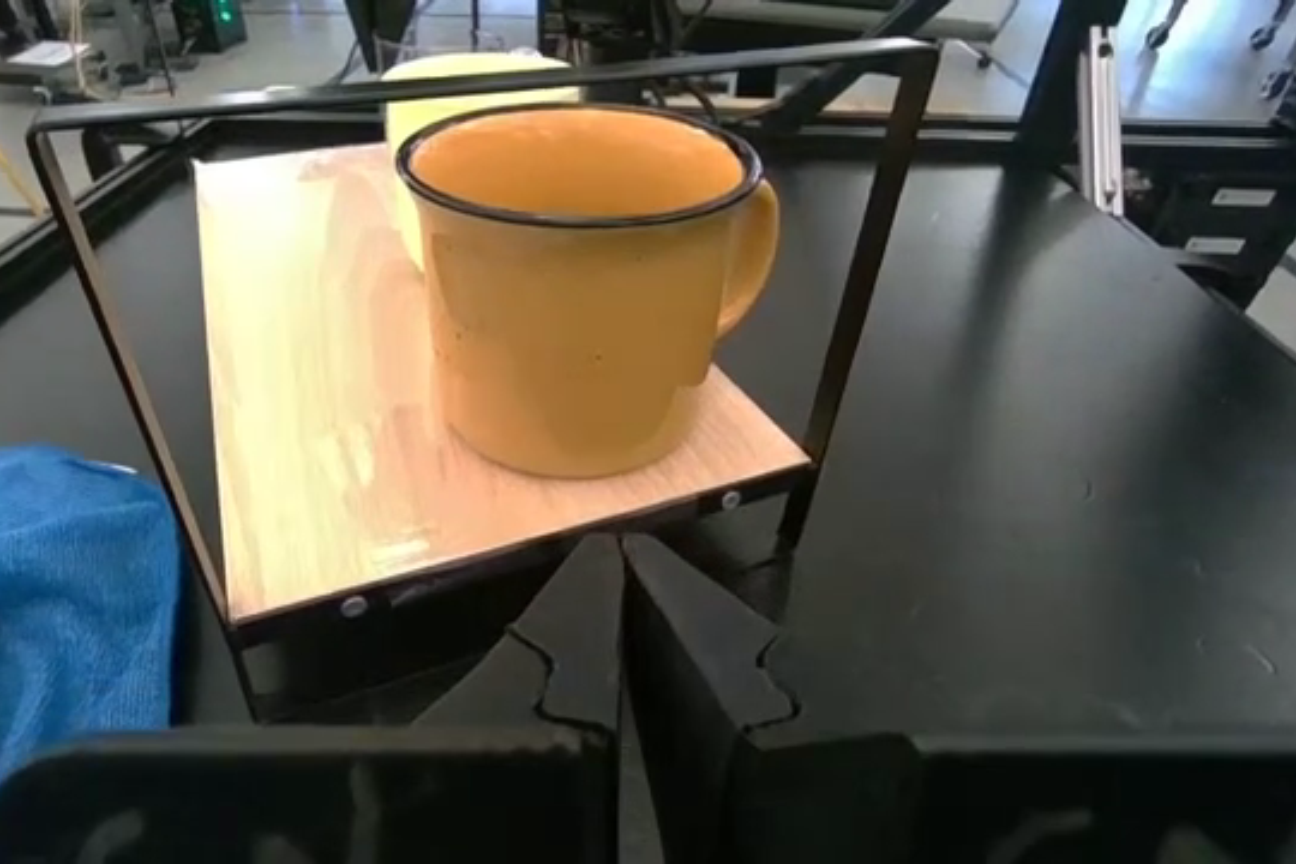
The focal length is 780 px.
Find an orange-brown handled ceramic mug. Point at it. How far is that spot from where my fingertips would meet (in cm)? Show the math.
Where the fingertips would meet: at (623, 575), depth ≈ 11.0 cm
Orange-brown handled ceramic mug: at (579, 320), depth ≈ 22.4 cm
Forward = object depth - fingertip depth = 22.4 - 11.0 = 11.4 cm
Right of the fingertips ≈ -0.2 cm
Down from the fingertips ≈ -5.3 cm
Straight-line distance = √(forward² + right² + down²) = √(11.4² + (-0.2)² + (-5.3)²) = 12.6 cm
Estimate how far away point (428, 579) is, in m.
0.236
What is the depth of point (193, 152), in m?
0.680
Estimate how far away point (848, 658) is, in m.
0.260
